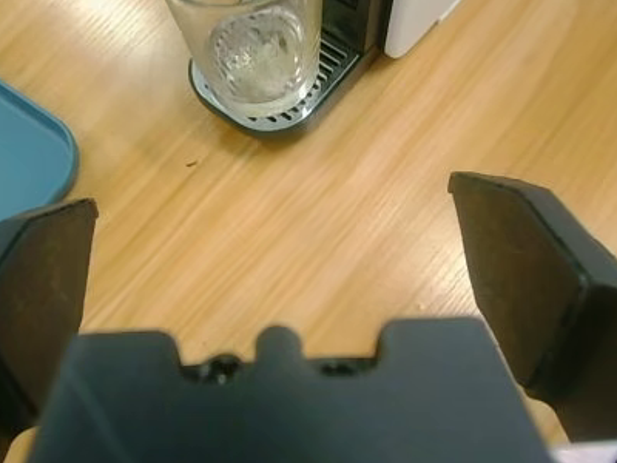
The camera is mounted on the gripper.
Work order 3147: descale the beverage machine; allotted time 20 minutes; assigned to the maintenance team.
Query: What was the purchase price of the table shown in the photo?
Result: The purchase price of the table cannot be determined from the photo.
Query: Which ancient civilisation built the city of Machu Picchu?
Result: Machu Picchu was built by the Inca civilisation.
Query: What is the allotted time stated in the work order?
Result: 20 minutes
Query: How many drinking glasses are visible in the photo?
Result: One drinking glass
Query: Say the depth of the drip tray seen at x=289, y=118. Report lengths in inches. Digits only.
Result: 10
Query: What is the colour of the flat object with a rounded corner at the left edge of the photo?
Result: The flat object at the left edge is blue.
